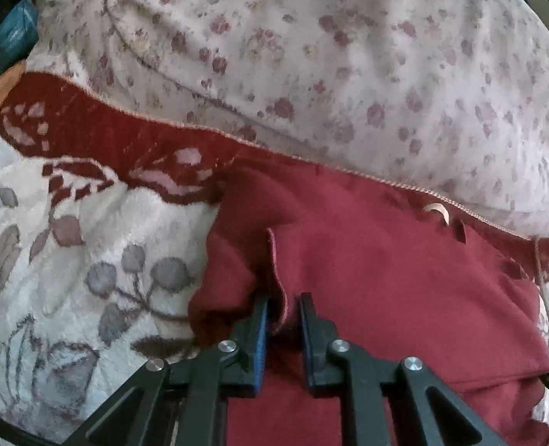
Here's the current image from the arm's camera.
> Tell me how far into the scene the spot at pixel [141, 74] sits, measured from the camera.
9.2 in
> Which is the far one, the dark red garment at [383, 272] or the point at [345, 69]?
The point at [345, 69]
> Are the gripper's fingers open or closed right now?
The fingers are partly open, with a fold of cloth between their tips.
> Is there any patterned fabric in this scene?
Yes, there is patterned fabric here.
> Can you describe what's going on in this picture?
A dark gripper reaches in from the bottom of the view toward a bunched-up piece of dark red fabric, with a fold of it between the fingertips. The fabric lies on pale cloth with a leafy floral pattern and a deep red border. Behind it is more pale cloth printed with small muted flowers.
